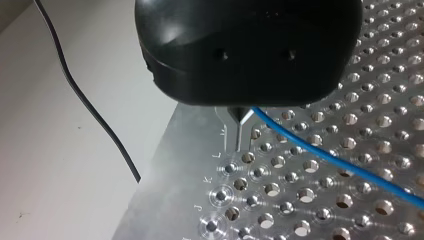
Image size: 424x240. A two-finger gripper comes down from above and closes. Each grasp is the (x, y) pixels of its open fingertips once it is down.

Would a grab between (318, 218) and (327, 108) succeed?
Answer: No

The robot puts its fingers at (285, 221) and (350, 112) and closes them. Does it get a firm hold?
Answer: No

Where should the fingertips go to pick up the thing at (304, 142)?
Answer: [[262, 143], [397, 173]]

